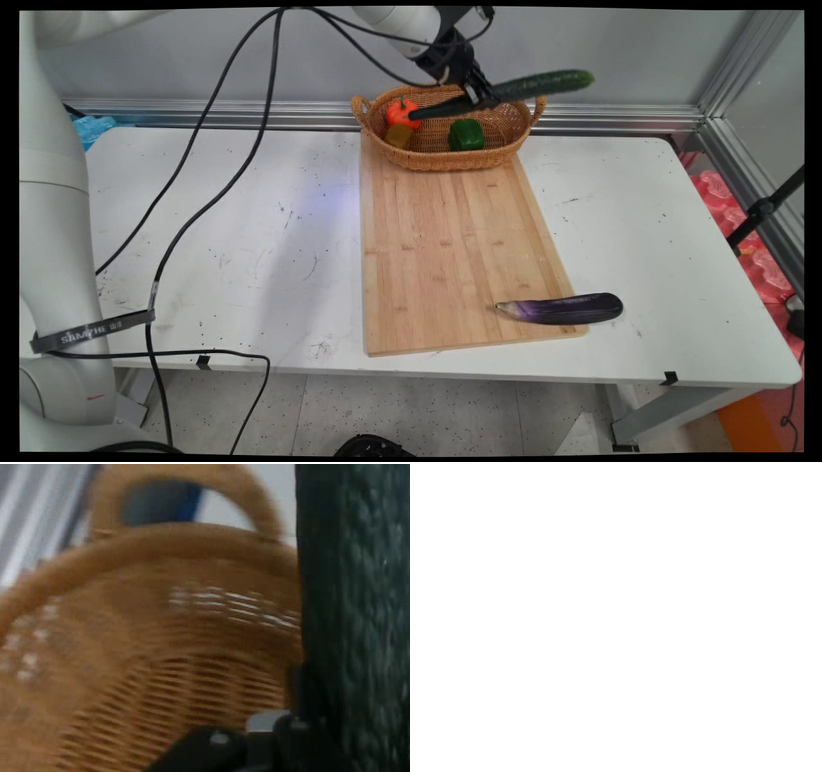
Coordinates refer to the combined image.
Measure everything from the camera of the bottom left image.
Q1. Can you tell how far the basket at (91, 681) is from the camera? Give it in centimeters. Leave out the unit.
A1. 38.6

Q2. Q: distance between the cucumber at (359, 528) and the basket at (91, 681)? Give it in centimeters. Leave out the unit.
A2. 26.5

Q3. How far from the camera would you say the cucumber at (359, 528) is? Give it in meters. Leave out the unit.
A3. 0.143

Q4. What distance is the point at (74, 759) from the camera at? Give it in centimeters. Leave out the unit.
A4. 38.0

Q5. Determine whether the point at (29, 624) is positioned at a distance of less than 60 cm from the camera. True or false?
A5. True

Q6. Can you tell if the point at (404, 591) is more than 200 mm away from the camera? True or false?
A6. False

